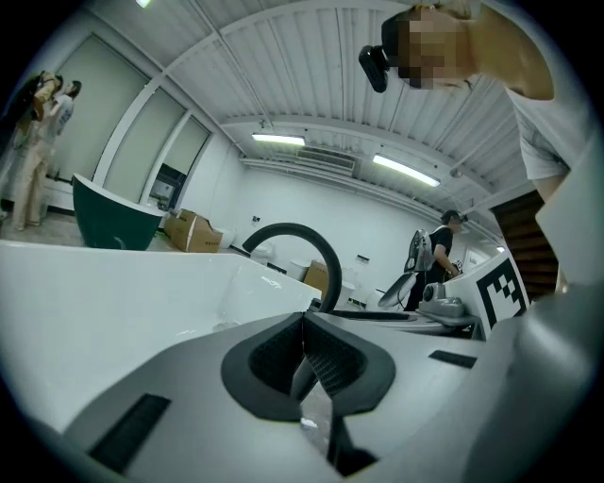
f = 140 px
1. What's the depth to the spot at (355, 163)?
Depth: 280.8 centimetres.
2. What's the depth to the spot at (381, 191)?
Depth: 277.3 centimetres.
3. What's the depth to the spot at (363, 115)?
Depth: 159.3 centimetres.
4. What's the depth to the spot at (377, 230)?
Depth: 311.9 centimetres.
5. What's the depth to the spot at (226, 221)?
Depth: 407.3 centimetres.
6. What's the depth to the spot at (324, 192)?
Depth: 347.8 centimetres.
